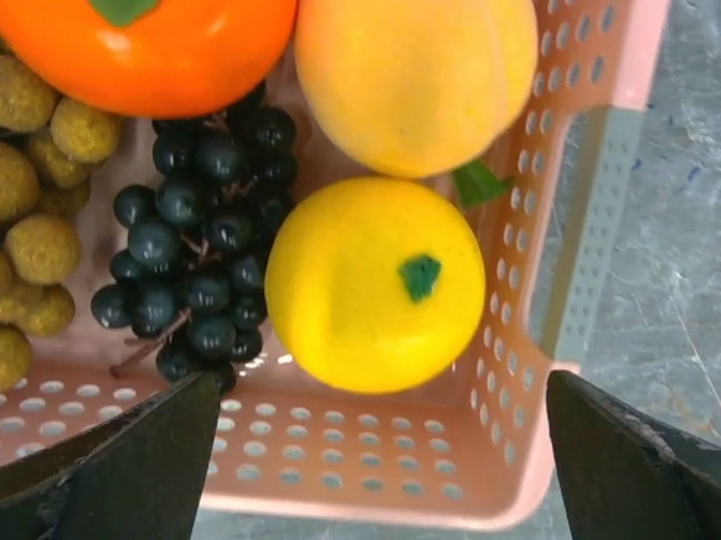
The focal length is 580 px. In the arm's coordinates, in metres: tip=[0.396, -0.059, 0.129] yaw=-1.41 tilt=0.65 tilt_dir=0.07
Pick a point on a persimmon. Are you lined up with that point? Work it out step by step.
Persimmon: pixel (181, 57)
Where the gripper would land, going straight down: (372, 341)
Error right in the picture ≈ -0.052 m
Error up in the picture ≈ 0.084 m
Picture right, in the arm's axes = (cos(yaw), sin(yaw)) = (cos(-1.41), sin(-1.41)) = (0.160, -0.987)
Picture up, in the arm's axes = (-sin(yaw), cos(yaw)) = (0.987, 0.160)
Move = error right · picture right + error up · picture up = -0.052 · (0.160, -0.987) + 0.084 · (0.987, 0.160) = (0.075, 0.065) m
Target = tip + move = (0.396, -0.059) + (0.075, 0.065) = (0.471, 0.006) m
Length of the move = √(0.075² + 0.065²) = 0.099 m
Lined up (within 0.02 m)? 0.099 ≥ 0.02, so no
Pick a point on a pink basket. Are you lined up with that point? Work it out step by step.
Pink basket: pixel (453, 454)
Where the gripper would land, going straight down: (372, 341)
Error right in the picture ≈ 0.033 m
Error up in the picture ≈ -0.058 m
Picture right, in the arm's axes = (cos(yaw), sin(yaw)) = (cos(-1.41), sin(-1.41)) = (0.160, -0.987)
Picture up, in the arm's axes = (-sin(yaw), cos(yaw)) = (0.987, 0.160)
Move = error right · picture right + error up · picture up = 0.033 · (0.160, -0.987) + (-0.058) · (0.987, 0.160) = (-0.052, -0.042) m
Target = tip + move = (0.396, -0.059) + (-0.052, -0.042) = (0.344, -0.101) m
Length of the move = √((-0.052)² + (-0.042)²) = 0.067 m
Lined up (within 0.02 m)? 0.067 ≥ 0.02, so no
